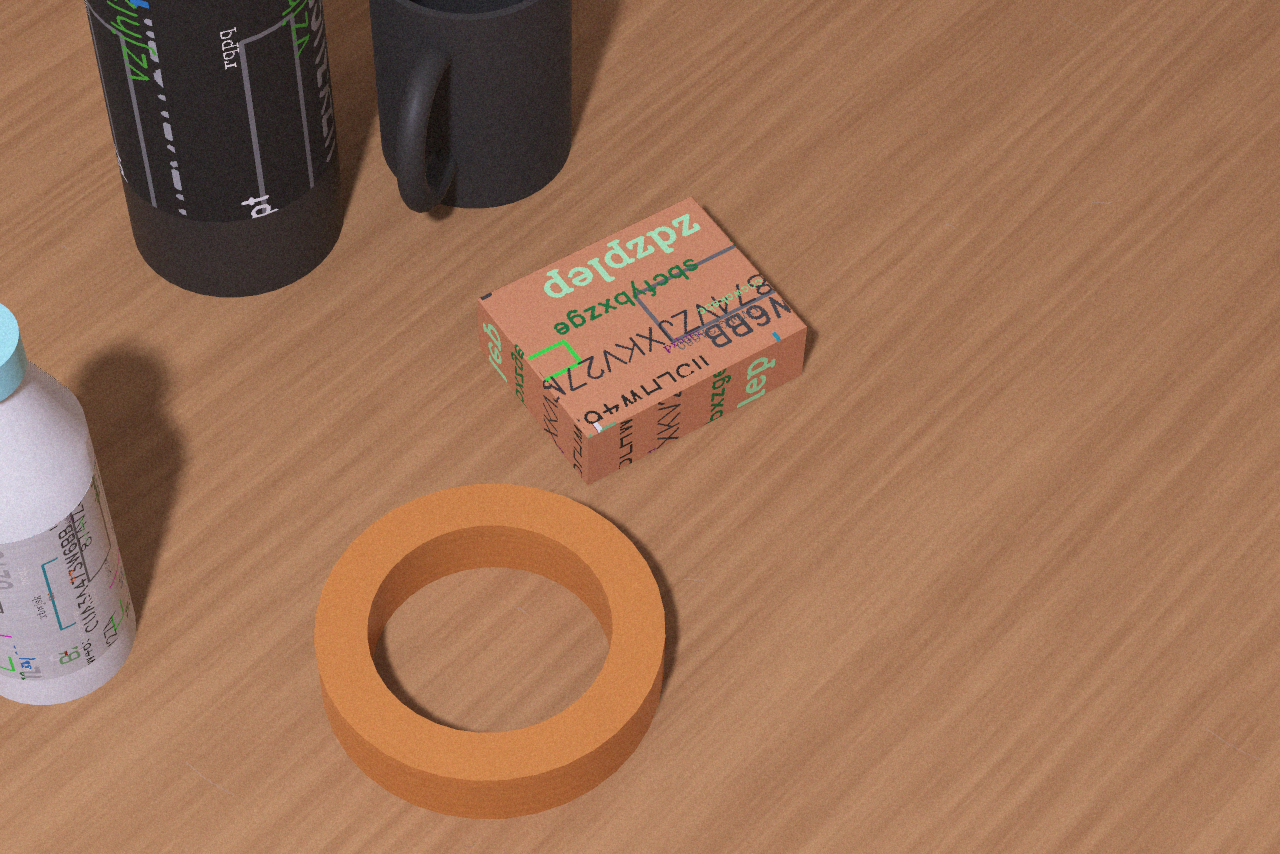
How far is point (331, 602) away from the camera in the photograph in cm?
80.4

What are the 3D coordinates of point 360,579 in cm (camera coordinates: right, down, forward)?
(-8.8, 4.8, 80.9)

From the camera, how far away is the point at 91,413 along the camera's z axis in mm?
876

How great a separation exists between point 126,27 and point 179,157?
0.056m

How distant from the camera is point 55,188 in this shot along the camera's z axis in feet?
3.073

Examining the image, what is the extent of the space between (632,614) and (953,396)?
15.5cm

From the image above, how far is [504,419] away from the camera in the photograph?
2.880 ft

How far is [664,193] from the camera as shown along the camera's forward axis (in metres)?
0.941

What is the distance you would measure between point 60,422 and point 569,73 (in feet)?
0.873

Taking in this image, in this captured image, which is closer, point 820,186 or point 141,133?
point 141,133

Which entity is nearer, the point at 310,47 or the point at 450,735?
the point at 450,735

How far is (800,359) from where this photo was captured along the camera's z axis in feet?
2.897

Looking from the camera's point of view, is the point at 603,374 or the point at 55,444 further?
the point at 603,374

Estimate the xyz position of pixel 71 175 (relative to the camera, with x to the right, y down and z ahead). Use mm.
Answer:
(-207, -92, 941)

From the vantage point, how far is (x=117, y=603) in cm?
79.6

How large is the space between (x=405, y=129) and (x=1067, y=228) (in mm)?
246

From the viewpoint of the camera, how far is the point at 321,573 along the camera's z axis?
2.752ft

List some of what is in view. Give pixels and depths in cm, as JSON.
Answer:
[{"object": "box", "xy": [640, 338], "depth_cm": 86.4}]
